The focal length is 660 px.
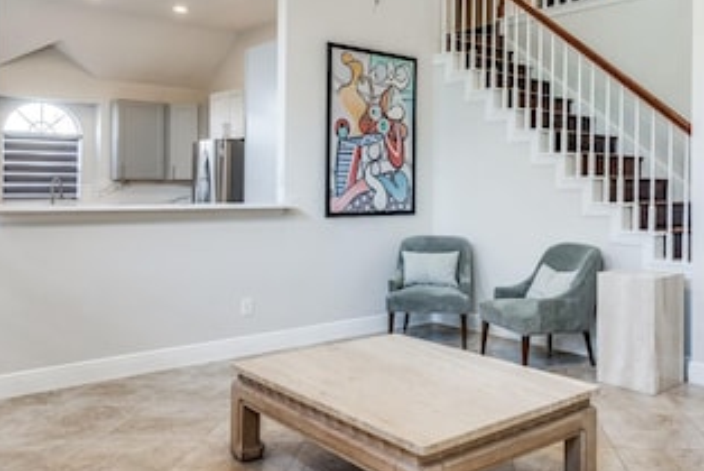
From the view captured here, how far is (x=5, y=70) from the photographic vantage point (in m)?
8.05

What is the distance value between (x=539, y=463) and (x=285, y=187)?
2765 mm

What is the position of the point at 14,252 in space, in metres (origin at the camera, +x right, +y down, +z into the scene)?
(-1.83, 0.07, 4.00)

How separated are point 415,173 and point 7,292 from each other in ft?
9.90

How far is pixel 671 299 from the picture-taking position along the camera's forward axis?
150 inches

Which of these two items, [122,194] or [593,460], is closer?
[593,460]

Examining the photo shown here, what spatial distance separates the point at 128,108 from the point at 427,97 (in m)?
4.60

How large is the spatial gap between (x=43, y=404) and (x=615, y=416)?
307cm

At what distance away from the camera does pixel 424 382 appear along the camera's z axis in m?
2.69

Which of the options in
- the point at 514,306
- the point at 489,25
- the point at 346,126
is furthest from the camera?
the point at 489,25

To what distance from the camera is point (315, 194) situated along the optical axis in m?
5.09

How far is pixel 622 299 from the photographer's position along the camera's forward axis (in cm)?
385

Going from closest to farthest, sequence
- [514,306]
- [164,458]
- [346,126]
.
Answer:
[164,458] → [514,306] → [346,126]

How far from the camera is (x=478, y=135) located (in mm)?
5320

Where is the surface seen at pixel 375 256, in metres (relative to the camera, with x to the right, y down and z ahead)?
(0.22, 0.16, 5.45)

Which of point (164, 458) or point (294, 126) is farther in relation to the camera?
point (294, 126)

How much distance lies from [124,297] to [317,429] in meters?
2.26

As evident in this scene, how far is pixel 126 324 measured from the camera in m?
4.43

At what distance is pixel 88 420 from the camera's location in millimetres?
3681

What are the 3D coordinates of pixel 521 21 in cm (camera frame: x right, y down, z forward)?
(162, -204, 599)

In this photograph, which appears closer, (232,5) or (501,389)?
(501,389)

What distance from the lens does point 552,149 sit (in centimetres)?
491

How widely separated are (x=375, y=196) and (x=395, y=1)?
1.64 metres
